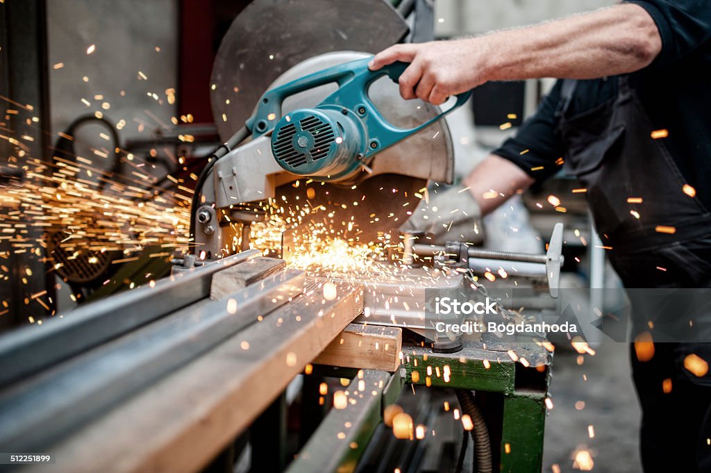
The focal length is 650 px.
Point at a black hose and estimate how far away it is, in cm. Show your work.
Pixel: (208, 169)
Opposite edges: (189, 237), (244, 126)
Apparent span = sqrt((244 - 189)**2 + (237 - 126)**2) = 124 px
Actual span ~ 20.6 cm
Distance from the camera = focal length * actual span / apparent span = 650 * 20.6 / 124 = 108.0 cm
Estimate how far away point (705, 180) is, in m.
1.160
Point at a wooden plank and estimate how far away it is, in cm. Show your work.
Pixel: (364, 348)
Opposite edges: (316, 356), (402, 344)
Apparent span = sqrt((402 - 316)**2 + (356 - 344)**2) = 87 px
Actual span ~ 11.9 cm
Distance from the camera = focal length * actual span / apparent span = 650 * 11.9 / 87 = 88.9 cm
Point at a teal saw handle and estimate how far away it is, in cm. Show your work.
Pixel: (345, 99)
Opposite edges: (260, 99), (462, 104)
Apparent span = sqrt((462 - 260)**2 + (104 - 99)**2) = 202 px
Actual span ~ 32.4 cm
Distance from the camera = focal length * actual span / apparent span = 650 * 32.4 / 202 = 104.3 cm
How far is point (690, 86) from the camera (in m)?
1.177
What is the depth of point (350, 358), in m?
0.901
